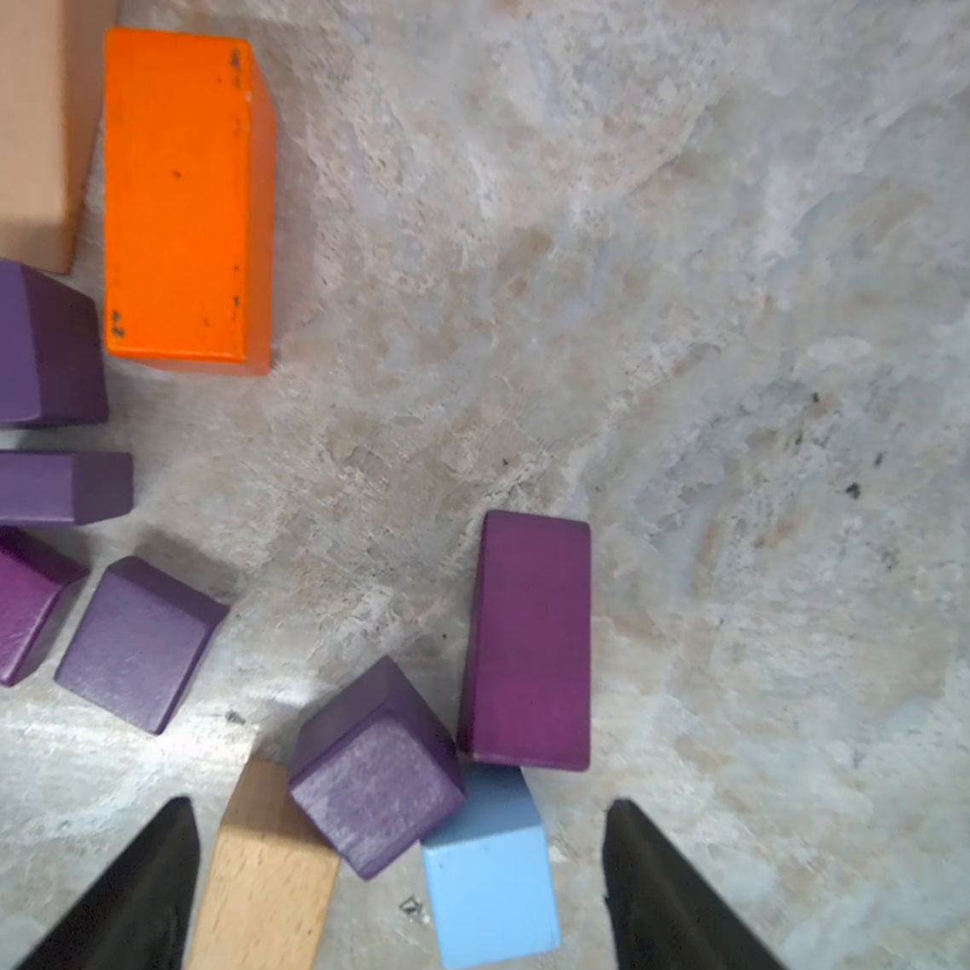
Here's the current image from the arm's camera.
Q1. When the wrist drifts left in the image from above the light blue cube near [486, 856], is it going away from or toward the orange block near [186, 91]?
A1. toward

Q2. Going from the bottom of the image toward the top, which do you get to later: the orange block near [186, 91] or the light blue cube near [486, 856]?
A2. the orange block

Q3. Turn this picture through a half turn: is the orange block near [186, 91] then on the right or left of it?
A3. right

